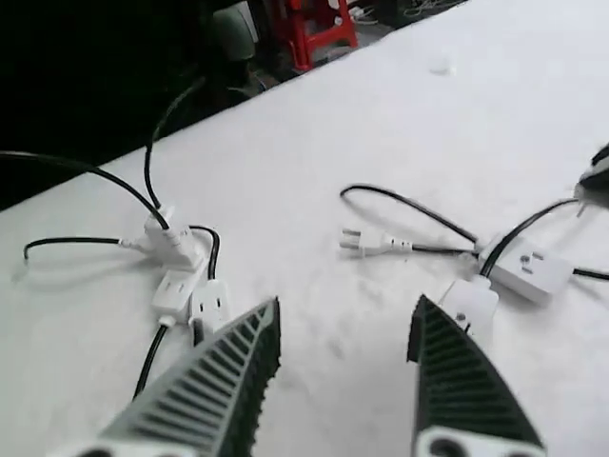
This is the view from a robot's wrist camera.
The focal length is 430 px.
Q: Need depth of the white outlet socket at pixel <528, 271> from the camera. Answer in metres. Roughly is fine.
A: That's 0.25 metres.
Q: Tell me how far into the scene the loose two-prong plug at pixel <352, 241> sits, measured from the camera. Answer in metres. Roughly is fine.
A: About 0.30 metres.
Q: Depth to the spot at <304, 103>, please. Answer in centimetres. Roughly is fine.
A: About 41 centimetres.
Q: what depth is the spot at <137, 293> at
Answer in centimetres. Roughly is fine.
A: I'd estimate 32 centimetres.
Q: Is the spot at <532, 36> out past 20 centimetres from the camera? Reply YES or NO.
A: YES
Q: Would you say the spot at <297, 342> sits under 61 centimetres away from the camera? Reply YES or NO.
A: YES
